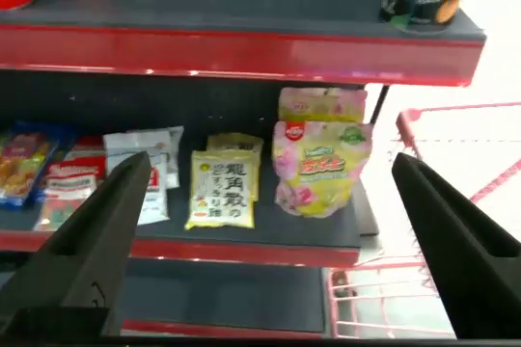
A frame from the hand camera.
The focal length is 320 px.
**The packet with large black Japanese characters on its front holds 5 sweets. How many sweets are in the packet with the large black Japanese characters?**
5 sweets

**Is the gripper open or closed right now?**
Open

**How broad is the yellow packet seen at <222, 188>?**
About 12.1 cm.

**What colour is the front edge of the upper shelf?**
Red

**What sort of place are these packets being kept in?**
On a store-style display shelf

